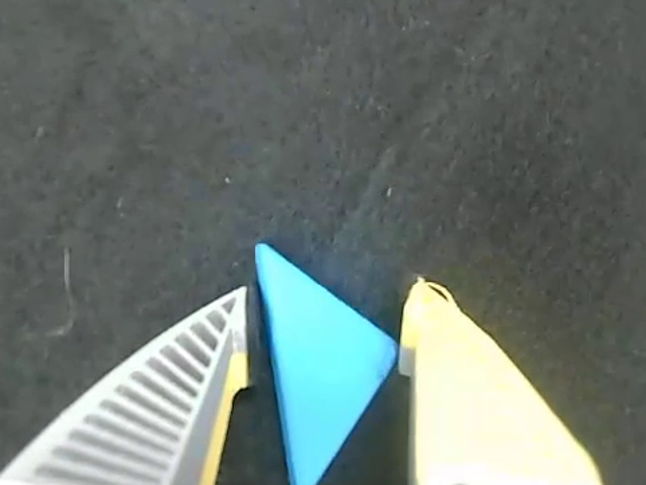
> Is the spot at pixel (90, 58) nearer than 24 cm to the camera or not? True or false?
True.
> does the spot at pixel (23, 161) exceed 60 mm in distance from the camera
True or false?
True.
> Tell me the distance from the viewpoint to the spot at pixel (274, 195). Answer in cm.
~11.6 cm.
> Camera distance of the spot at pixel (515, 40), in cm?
~12.8 cm.
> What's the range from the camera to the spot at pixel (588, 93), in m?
~0.132 m.
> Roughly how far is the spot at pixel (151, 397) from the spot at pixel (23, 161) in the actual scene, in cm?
~4.8 cm.
